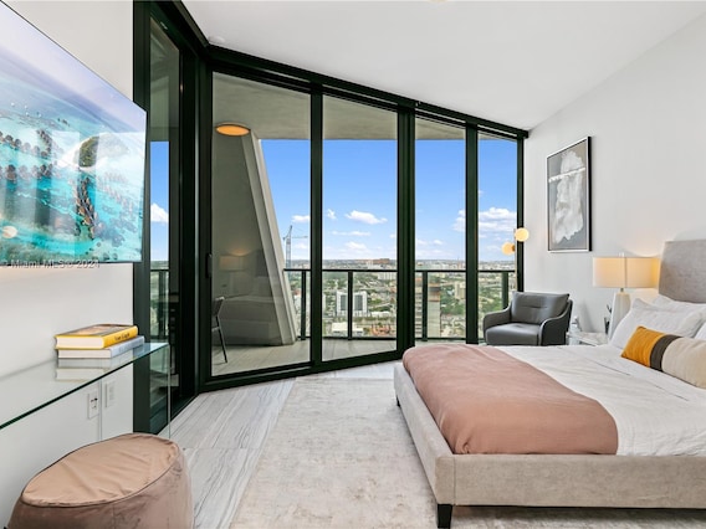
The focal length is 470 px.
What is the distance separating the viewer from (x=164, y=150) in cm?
338

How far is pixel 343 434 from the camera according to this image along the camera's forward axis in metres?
3.00

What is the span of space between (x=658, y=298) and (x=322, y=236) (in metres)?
2.85

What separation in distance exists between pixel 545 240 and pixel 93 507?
5.54 metres

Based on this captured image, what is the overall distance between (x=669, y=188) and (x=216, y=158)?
146 inches

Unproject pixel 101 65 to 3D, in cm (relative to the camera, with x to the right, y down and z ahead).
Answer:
(-126, -100, 231)

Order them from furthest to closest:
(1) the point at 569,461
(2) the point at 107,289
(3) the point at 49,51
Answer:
(2) the point at 107,289, (1) the point at 569,461, (3) the point at 49,51

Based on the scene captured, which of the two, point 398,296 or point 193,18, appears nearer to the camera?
point 193,18

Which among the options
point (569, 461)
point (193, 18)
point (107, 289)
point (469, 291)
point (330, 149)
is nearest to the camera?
point (569, 461)

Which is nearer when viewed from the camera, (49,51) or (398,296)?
(49,51)

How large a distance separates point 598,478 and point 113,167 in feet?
8.37

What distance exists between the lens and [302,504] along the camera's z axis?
2.14 m

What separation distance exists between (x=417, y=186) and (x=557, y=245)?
177cm

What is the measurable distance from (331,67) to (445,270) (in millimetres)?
2728

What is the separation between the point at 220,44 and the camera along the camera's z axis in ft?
12.7

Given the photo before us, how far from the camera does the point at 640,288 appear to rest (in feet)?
13.1

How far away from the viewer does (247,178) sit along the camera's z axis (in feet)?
14.0

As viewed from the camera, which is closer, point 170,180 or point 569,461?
point 569,461

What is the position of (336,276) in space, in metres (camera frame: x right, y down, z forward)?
(-0.18, 0.12, 4.83)

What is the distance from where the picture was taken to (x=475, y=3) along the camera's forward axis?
10.6ft

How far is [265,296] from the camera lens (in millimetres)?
4347

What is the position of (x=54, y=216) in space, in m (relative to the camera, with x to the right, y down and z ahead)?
(-1.11, -0.18, 1.70)

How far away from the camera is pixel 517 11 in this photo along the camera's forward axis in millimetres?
3358
